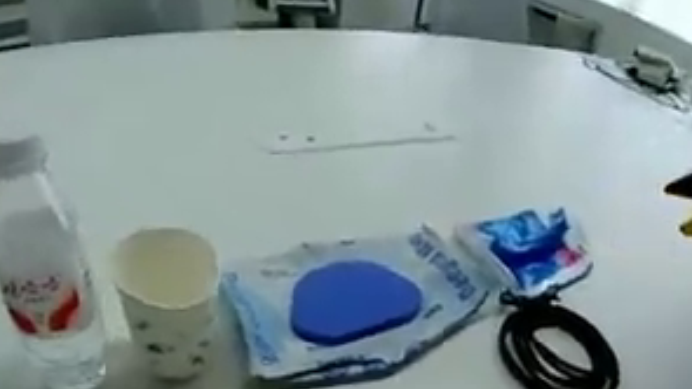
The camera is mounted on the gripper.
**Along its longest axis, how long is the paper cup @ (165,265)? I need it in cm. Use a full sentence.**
Physically, the paper cup @ (165,265) is about 9.6 cm in length.

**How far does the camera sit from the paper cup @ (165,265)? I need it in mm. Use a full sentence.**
The range from the camera to the paper cup @ (165,265) is 310 mm.

